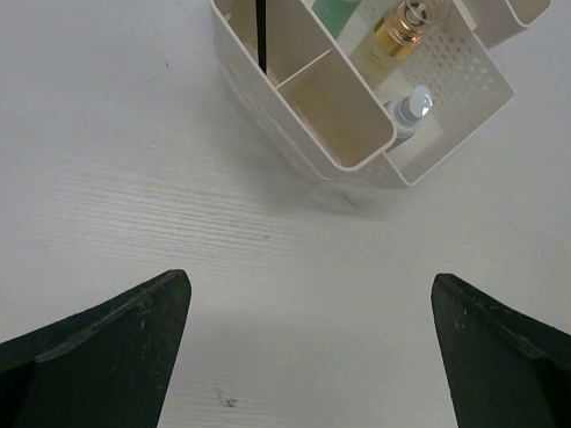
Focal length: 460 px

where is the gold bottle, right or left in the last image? Right
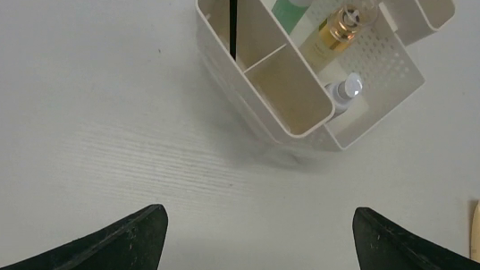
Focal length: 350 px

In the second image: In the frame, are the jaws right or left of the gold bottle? Left
